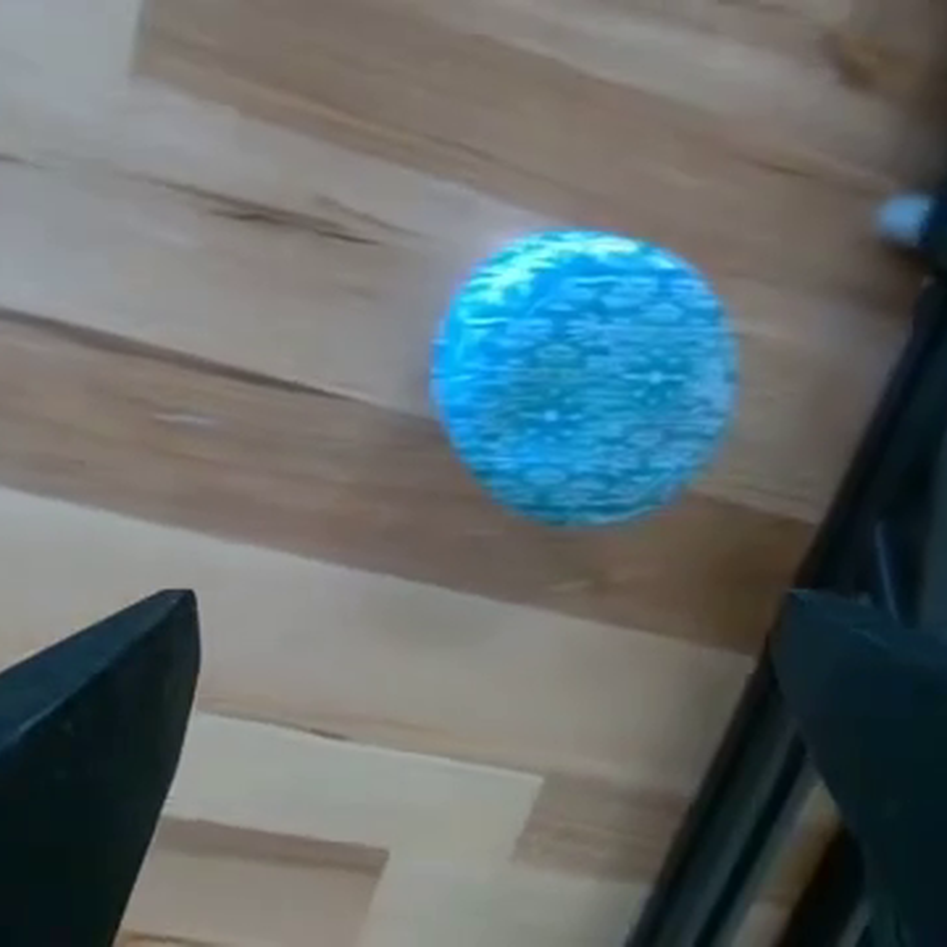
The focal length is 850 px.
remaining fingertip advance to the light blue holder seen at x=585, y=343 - 75 mm
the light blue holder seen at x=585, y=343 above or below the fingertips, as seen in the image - above
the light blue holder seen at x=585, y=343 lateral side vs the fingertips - right
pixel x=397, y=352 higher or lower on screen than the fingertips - higher
